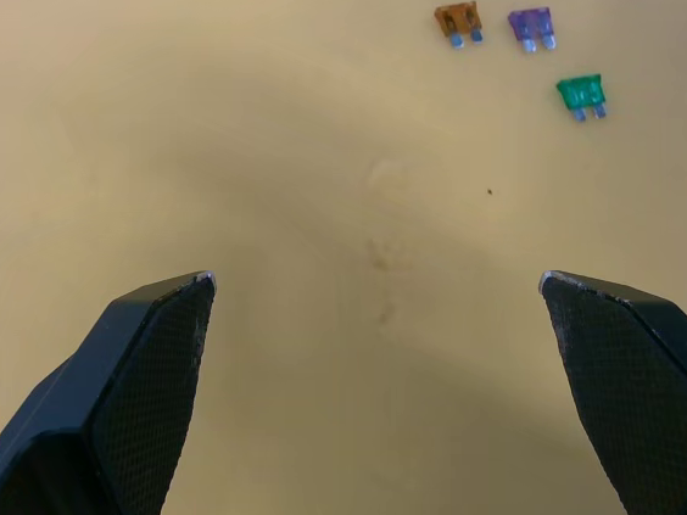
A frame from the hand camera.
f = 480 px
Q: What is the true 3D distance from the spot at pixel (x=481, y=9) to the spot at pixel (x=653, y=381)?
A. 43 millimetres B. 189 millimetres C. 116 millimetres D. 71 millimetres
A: B
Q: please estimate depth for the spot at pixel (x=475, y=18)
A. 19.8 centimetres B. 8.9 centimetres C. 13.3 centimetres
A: A
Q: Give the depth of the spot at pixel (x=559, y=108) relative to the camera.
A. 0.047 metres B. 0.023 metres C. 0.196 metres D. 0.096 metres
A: C
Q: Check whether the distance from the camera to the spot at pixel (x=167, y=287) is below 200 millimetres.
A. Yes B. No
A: A
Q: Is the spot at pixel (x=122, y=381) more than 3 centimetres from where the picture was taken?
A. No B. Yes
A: B
